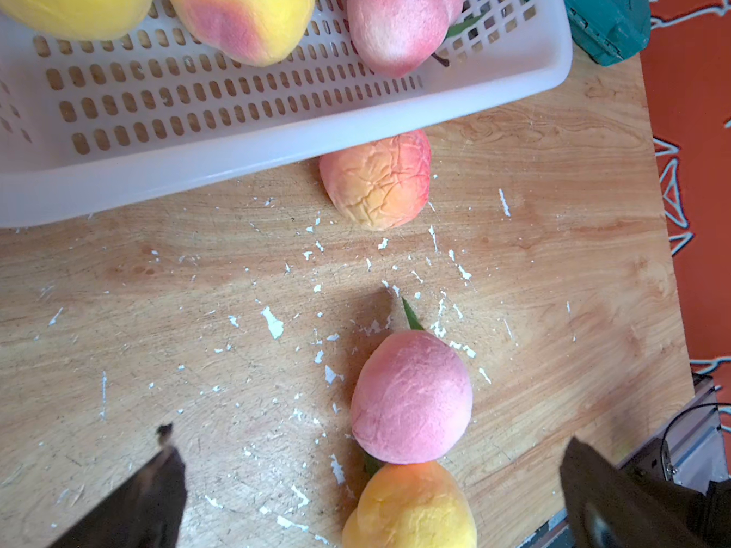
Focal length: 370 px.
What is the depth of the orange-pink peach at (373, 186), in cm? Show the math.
Actual size ≈ 6.4 cm
Edge pixels: (330, 198), (429, 172)
Size in the image = √((429 − 330)² + (198 − 172)²) = 102 px
Depth = focal length × actual size ÷ size in the image = 370 × 6.4 ÷ 102 = 23.2 cm
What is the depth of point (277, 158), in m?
0.138
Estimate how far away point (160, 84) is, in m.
0.210
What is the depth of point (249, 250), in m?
0.233
